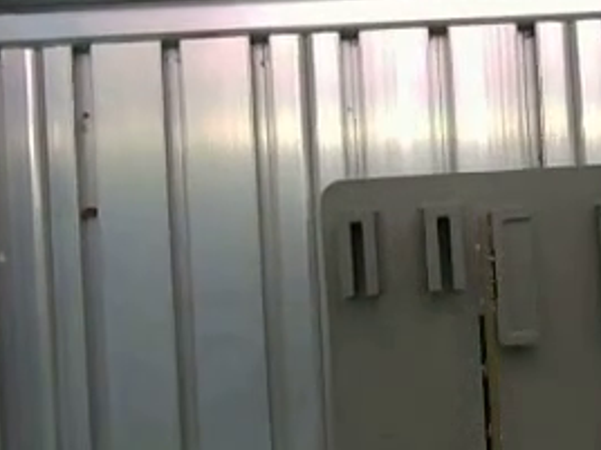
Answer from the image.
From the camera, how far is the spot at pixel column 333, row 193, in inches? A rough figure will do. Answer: 15
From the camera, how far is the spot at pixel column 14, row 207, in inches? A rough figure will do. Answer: 16
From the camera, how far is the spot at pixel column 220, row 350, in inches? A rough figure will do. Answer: 16
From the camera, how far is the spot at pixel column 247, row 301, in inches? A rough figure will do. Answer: 16
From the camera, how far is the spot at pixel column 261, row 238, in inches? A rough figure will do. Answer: 16
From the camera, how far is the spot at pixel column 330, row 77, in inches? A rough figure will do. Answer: 16
